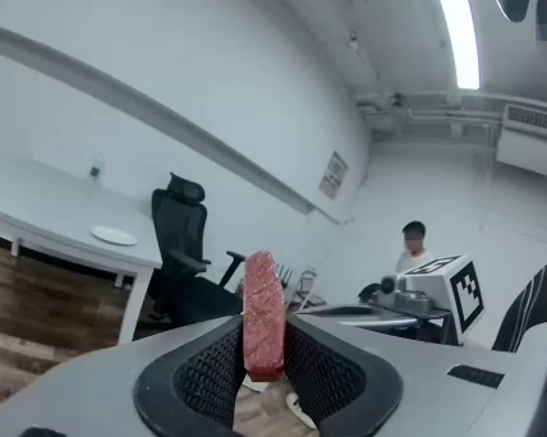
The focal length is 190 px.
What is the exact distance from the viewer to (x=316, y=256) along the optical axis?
2768mm

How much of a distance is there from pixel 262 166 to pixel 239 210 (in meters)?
0.493

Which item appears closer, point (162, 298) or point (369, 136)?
point (162, 298)

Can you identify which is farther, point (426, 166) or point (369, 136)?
point (369, 136)

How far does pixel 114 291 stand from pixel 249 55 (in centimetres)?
226.9

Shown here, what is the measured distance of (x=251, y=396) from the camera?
35.90 inches

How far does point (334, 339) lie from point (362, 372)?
0.075ft

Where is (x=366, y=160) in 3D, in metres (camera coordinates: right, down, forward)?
(1.498, -0.938, 2.923)

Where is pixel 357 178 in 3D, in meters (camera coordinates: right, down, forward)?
(1.293, -0.622, 2.853)

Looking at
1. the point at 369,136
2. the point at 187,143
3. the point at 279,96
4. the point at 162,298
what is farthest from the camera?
the point at 369,136

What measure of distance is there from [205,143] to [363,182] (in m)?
2.464

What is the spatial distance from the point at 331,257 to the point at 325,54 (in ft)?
8.834

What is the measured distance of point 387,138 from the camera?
278.4 centimetres

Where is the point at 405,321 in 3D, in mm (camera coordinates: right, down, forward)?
(119, 91, 143)

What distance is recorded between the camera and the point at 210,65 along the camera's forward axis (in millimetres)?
1231

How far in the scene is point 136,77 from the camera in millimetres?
953

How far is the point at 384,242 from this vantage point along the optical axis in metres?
2.395

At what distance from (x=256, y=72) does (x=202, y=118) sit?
67.4cm

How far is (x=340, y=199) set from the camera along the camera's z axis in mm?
2731

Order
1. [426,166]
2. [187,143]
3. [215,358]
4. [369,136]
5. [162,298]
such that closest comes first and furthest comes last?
[215,358] < [162,298] < [187,143] < [426,166] < [369,136]

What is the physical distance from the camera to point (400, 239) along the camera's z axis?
7.435 feet

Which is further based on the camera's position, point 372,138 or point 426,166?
point 372,138

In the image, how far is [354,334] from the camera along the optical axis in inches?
3.17
